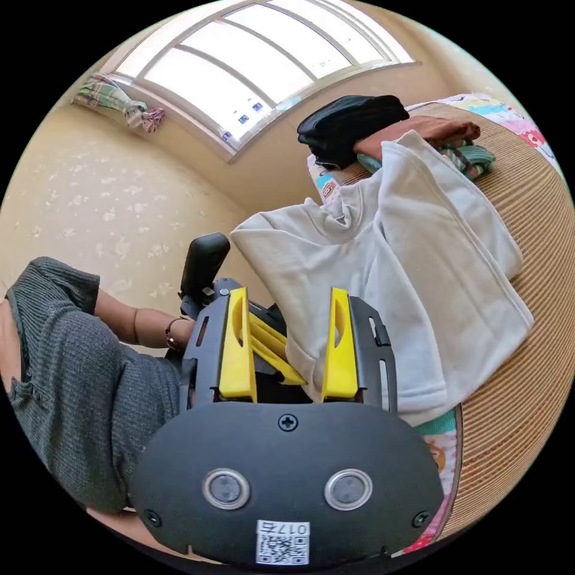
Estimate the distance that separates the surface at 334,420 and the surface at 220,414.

About 0.038 meters apart.

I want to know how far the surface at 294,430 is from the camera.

About 0.042 meters from the camera.

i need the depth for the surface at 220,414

The surface at 220,414 sits about 0.045 meters away.

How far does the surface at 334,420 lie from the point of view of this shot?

It's about 0.044 meters away.

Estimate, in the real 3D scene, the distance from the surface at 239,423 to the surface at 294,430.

About 0.018 meters, straight-line.

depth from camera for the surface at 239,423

Its depth is about 0.043 meters.

